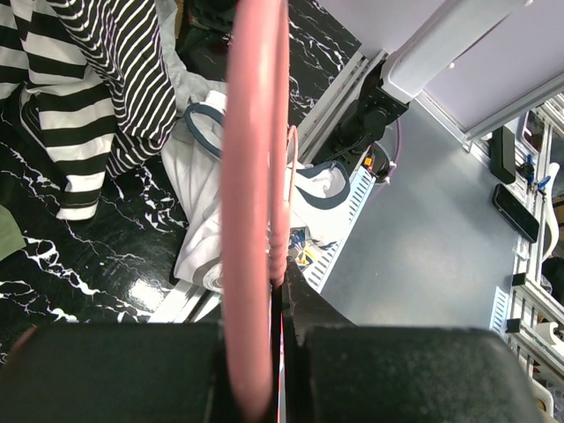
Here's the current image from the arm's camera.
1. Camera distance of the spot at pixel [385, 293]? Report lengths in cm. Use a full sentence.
The spot at pixel [385, 293] has a depth from the camera of 55.3 cm.
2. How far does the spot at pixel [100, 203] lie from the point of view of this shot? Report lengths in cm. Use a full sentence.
Measured from the camera, the spot at pixel [100, 203] is 41.1 cm away.
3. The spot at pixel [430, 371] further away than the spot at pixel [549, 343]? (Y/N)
N
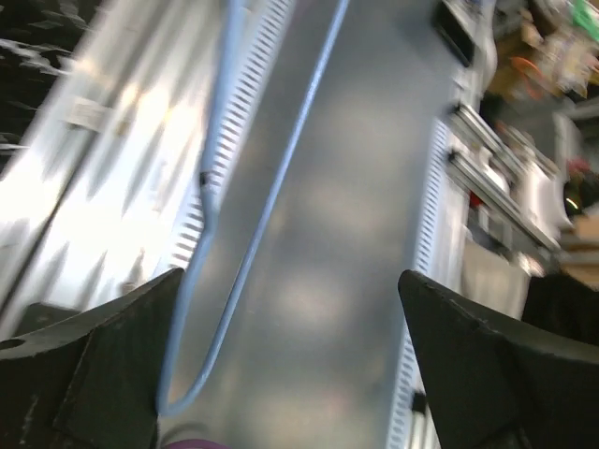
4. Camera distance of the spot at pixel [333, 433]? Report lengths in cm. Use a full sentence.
The spot at pixel [333, 433] has a depth from the camera of 44.2 cm.
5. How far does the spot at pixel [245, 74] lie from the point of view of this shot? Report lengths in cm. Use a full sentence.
Measured from the camera, the spot at pixel [245, 74] is 43.1 cm away.
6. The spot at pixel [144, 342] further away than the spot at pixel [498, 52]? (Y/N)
N
